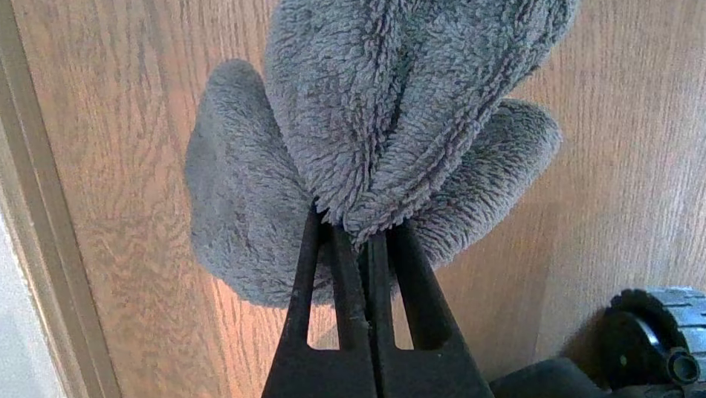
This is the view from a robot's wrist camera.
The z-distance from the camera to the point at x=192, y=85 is 43.3 cm.
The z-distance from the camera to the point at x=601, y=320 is 55.7 cm.
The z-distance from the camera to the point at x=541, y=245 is 52.5 cm.
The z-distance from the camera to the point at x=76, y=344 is 46.6 cm.
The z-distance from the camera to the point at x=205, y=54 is 42.5 cm.
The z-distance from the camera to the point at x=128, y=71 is 42.3 cm.
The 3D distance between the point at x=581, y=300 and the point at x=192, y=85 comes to 46.9 cm.
